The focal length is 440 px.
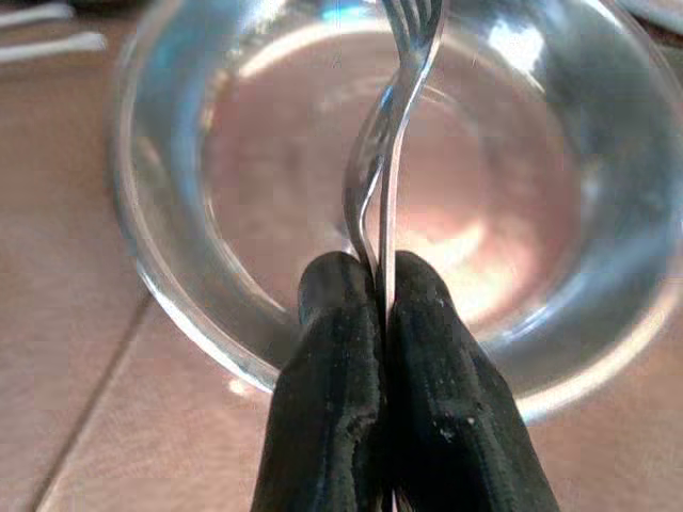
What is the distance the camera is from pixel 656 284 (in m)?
0.14

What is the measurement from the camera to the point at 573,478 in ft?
0.43

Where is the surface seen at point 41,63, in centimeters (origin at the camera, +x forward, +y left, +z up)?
(18.0, 12.9, 8.2)

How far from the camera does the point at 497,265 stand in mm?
155

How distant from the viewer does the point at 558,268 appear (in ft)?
0.51

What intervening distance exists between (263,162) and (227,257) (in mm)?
39

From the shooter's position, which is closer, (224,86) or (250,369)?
(250,369)

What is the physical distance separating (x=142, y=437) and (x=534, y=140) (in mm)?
177

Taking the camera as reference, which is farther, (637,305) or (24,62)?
(24,62)

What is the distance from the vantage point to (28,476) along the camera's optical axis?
0.10 meters

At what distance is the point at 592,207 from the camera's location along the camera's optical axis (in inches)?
6.91

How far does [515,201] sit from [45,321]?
0.17 m

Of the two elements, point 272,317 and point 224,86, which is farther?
point 224,86

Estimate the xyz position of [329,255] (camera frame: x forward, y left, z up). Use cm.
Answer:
(9.1, 0.3, 0.0)

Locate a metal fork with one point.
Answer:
(390, 128)

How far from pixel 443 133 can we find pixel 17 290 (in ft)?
0.51

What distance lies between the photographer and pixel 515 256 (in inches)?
6.17

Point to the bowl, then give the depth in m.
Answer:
(161,245), 0.134 m

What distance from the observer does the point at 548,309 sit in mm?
150
